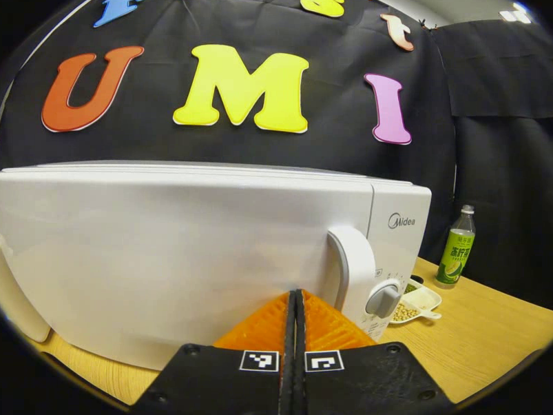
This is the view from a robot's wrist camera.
I'd like the distance from the camera to the surface at (453, 140). [cm] Answer: 65.0
Tell me which of the surface at (184, 45) and the surface at (293, 202) is more distant from the lens. Answer: surface at (184, 45)
So how much further back is the surface at (333, 149) than the surface at (244, 176), then, in cm? Answer: 43.1
What's the depth of the surface at (349, 89) in this frame, in cm? Answer: 52.9
Depth estimate for the surface at (122, 138), please. [cm] Answer: 39.7
The surface at (244, 176) is how far from the surface at (184, 45), in cm? Answer: 58.8
What is the direct line distance between the surface at (333, 149) and the surface at (453, 140), in cm? Answer: 60.4
